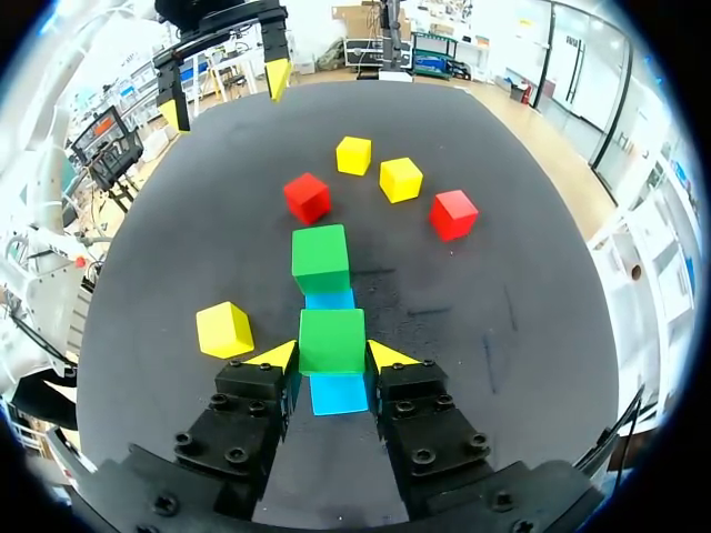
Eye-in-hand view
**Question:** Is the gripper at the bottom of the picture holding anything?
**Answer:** It has a green block between its yellow-tipped fingers.

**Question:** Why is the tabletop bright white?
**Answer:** It isn't white; it's dark grey.

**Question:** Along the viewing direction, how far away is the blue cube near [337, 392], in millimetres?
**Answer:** It's roughly 115 mm from the lens.

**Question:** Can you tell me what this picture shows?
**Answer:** A robot gripper with yellow fingertips reaches over a dark table with red, yellow, green and blue blocks, with a second gripper and a cluttered lab-like room beyond.

